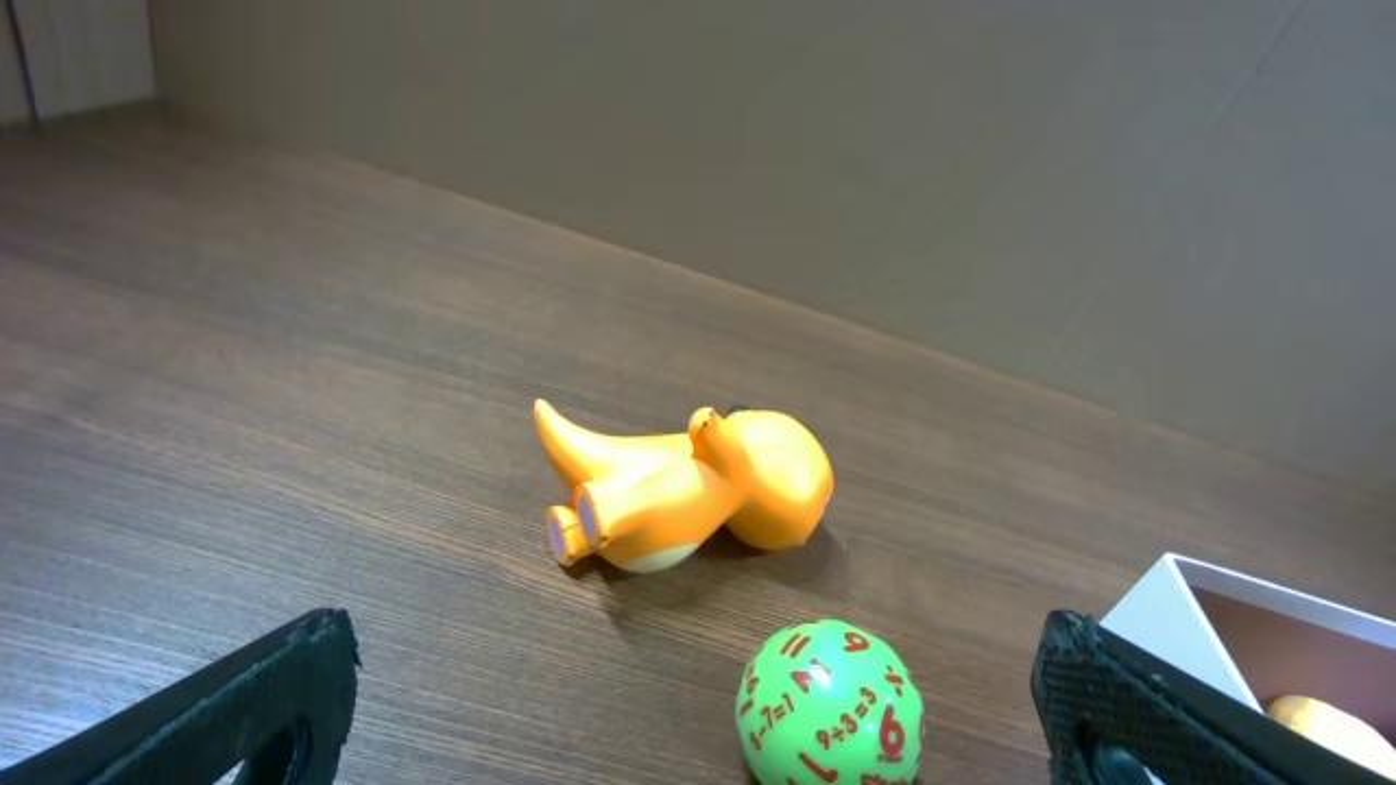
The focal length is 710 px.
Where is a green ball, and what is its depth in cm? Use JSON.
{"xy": [832, 729], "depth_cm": 22.3}
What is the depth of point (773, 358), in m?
0.541
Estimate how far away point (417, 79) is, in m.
0.585
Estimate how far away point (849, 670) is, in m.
0.232
